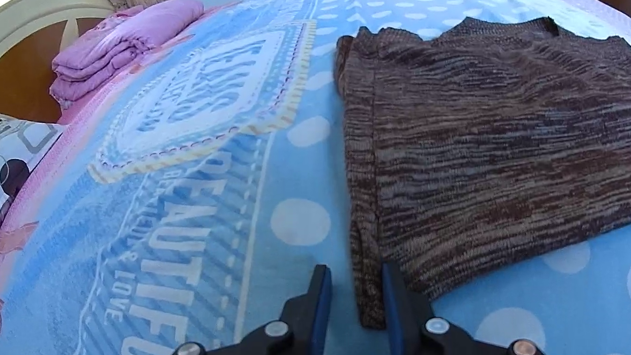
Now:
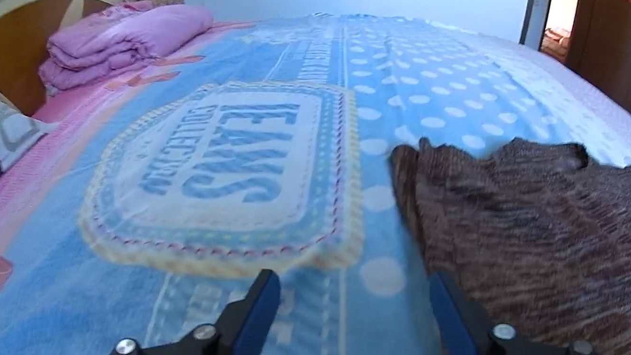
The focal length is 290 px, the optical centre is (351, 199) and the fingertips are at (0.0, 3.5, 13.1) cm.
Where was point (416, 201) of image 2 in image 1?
[344, 70]
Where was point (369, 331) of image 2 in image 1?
[285, 173]
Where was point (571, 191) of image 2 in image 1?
[528, 48]
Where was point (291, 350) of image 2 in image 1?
[221, 197]
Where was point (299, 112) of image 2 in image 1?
[264, 44]
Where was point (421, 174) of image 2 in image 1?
[353, 51]
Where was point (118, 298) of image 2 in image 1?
[110, 202]
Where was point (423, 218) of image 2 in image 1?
[345, 79]
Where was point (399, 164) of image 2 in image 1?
[338, 51]
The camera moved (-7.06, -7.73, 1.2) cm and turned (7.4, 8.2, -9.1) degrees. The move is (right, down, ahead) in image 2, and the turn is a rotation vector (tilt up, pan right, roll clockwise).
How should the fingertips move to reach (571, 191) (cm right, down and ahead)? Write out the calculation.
In image 1: (528, 48)
Lens distortion: too large to triangulate
Depth by eye ≈ 23.8 cm
Right of the camera ≈ 23.0 cm
Down from the camera ≈ -0.8 cm
Offset = (right, down, depth) - fingertips = (23.0, -0.8, 23.8) - (0.0, 3.5, 13.1) = (23.0, -4.3, 10.7) cm
Between the fingers? no
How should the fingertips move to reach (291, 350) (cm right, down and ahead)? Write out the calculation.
In image 1: (221, 197)
Lens distortion: too large to triangulate
Depth by eye ≈ 13.8 cm
Right of the camera ≈ -3.2 cm
Down from the camera ≈ 8.1 cm
Offset = (right, down, depth) - fingertips = (-3.2, 8.1, 13.8) - (0.0, 3.5, 13.1) = (-3.2, 4.6, 0.7) cm
Between the fingers? no
